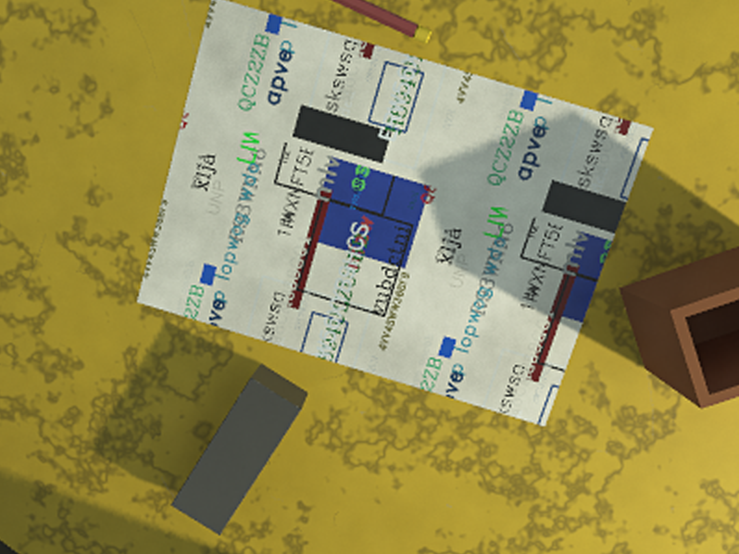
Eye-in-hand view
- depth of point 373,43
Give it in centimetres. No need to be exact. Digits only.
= 45
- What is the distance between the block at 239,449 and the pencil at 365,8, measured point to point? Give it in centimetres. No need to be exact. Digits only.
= 29
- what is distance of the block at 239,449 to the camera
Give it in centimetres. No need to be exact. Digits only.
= 45
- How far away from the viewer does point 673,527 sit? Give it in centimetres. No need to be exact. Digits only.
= 48
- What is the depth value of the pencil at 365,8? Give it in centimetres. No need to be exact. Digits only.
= 44
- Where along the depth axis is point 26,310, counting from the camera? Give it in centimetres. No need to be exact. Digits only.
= 48
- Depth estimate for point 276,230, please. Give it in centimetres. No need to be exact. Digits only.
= 47
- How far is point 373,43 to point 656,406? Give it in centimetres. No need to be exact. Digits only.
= 31
